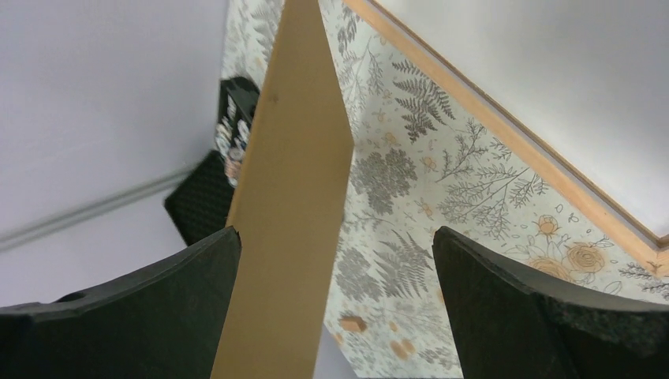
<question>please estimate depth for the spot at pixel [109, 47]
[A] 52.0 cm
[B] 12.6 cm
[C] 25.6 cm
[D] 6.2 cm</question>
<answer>A</answer>
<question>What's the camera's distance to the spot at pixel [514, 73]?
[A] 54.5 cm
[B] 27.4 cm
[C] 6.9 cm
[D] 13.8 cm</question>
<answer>B</answer>
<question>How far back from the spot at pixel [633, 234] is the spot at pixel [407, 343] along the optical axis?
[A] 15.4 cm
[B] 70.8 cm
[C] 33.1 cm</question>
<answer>C</answer>
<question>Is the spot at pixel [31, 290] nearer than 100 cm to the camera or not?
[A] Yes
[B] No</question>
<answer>A</answer>
